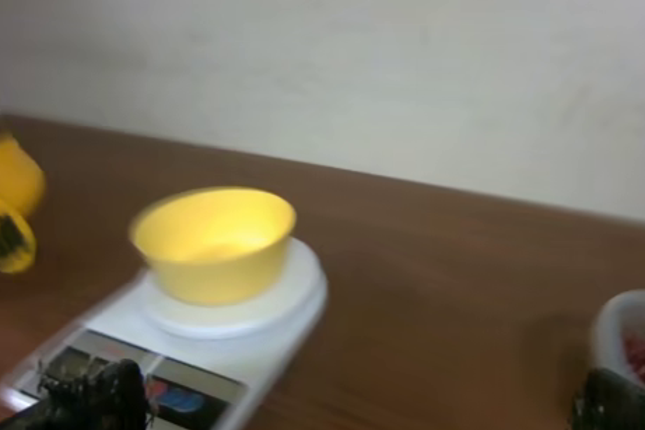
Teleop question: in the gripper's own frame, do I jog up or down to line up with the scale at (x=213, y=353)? Down.
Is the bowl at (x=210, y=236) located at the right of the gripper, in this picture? No.
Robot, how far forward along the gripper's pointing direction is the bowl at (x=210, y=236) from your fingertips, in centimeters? Around 28.6 cm.
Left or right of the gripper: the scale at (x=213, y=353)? Left.
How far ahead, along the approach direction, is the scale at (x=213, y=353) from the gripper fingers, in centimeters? Around 17.3 cm.
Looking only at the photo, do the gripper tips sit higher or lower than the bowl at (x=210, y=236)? Lower.
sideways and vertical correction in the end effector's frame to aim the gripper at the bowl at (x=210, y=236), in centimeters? 14.0 cm left and 10.7 cm down.
